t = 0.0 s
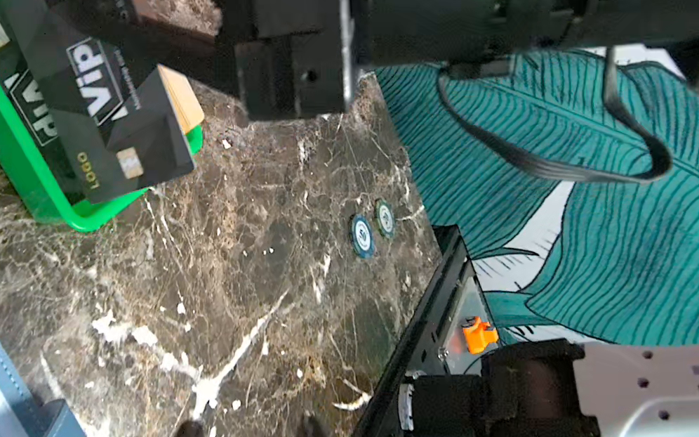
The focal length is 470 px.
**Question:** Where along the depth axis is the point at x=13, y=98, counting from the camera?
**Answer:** Around 173 mm.

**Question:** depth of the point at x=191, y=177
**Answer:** Around 285 mm.

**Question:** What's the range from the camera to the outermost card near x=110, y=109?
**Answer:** Around 169 mm.

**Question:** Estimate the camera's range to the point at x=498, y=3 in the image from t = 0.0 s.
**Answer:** Around 127 mm.

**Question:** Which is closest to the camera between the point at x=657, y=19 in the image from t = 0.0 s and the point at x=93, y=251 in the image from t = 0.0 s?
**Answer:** The point at x=657, y=19 in the image from t = 0.0 s.

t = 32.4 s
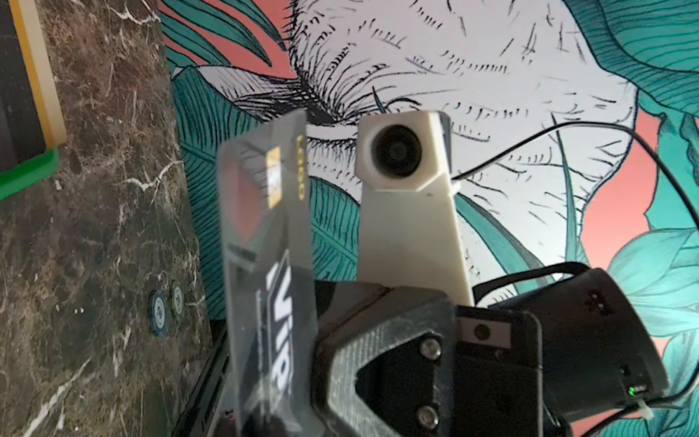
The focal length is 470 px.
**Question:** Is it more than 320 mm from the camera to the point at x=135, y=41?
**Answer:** Yep.

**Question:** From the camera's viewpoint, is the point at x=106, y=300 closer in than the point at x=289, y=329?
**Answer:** Nope.

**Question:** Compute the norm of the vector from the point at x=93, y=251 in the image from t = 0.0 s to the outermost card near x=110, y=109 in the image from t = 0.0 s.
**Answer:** Around 81 mm.

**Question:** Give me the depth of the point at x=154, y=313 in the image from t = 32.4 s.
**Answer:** Around 412 mm.

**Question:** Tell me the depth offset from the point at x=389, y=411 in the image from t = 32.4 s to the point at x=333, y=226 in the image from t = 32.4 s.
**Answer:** Around 517 mm.

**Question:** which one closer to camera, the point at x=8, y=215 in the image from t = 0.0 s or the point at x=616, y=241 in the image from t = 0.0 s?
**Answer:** The point at x=8, y=215 in the image from t = 0.0 s.

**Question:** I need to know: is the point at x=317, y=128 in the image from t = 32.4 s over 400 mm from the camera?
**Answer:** Yep.

